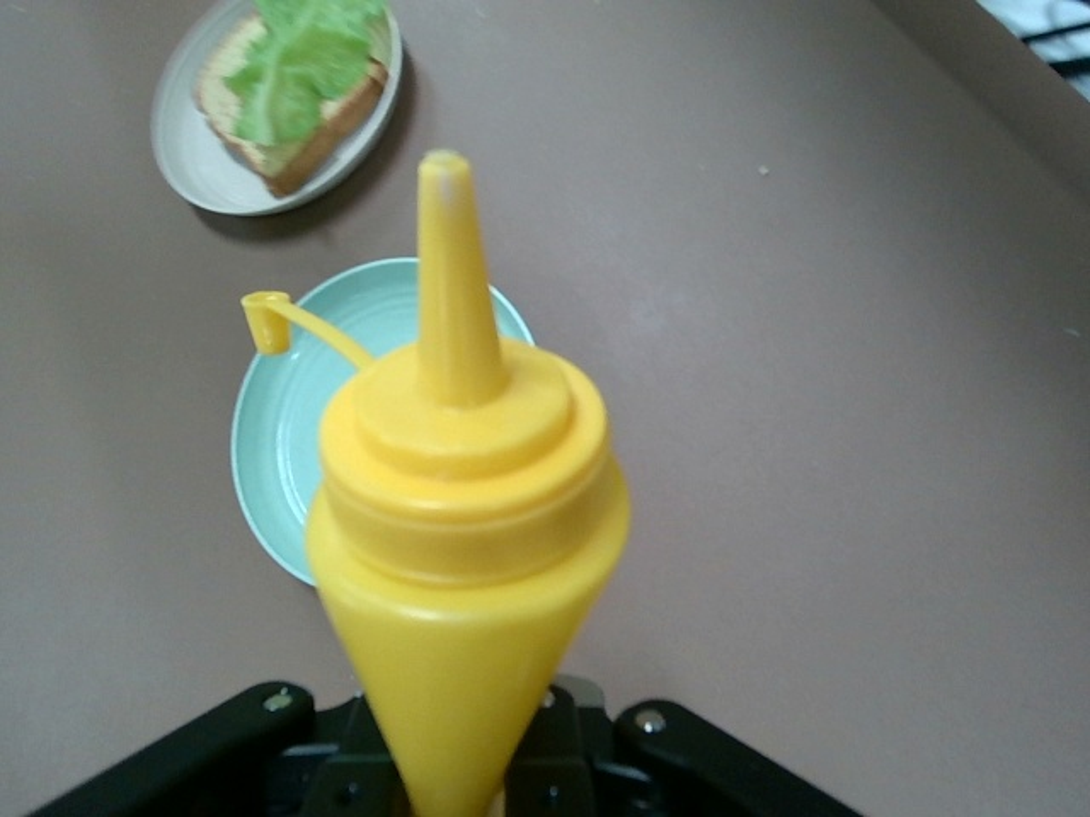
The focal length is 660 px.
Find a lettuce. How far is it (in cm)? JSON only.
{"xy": [312, 51], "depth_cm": 43.8}
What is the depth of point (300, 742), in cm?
10.4
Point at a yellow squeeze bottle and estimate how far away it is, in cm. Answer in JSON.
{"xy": [467, 523], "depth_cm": 7.4}
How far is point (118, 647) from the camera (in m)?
0.41
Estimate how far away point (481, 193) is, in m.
0.43
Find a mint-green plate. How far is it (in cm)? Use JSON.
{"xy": [285, 392], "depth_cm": 41.3}
